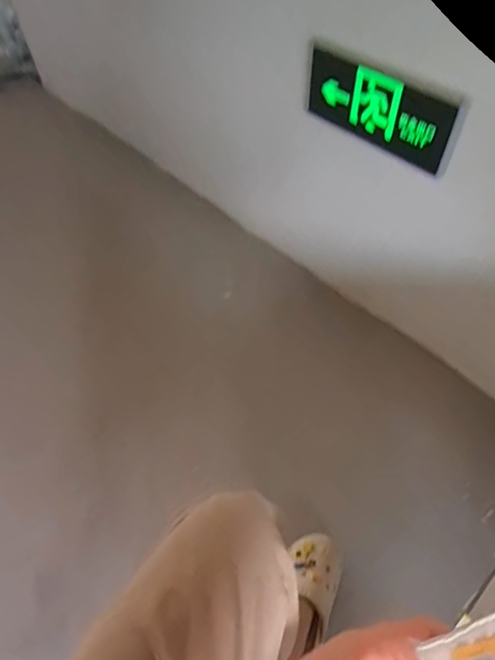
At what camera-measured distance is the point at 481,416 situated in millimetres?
1107

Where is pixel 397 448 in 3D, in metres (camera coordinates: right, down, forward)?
(0.374, 0.294, 1.165)

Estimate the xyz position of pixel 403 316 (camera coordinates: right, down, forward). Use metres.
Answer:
(0.394, -0.035, 1.185)

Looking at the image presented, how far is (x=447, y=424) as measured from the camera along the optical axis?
3.734ft

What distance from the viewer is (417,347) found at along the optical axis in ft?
3.89

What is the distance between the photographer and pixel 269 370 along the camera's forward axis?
133.3 centimetres

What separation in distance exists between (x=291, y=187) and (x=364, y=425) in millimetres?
637

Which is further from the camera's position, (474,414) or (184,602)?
(474,414)

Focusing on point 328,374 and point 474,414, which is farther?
point 328,374

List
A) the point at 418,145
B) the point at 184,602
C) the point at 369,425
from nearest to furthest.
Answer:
the point at 184,602 < the point at 418,145 < the point at 369,425

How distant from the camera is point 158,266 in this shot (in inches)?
49.07

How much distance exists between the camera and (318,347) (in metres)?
1.27

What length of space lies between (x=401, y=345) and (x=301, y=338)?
0.26 metres

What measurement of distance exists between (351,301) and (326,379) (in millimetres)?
223

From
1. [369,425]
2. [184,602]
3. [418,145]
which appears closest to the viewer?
[184,602]

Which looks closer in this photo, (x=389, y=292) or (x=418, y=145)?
(x=418, y=145)

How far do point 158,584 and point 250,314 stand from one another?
0.98 meters

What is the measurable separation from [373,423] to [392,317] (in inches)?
10.93

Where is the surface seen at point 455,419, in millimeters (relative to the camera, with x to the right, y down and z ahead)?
(504, 216, 1134)

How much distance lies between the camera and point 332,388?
49.95 inches

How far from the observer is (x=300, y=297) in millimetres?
1257

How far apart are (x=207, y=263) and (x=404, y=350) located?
0.57 metres

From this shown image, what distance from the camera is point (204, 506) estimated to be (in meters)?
0.49
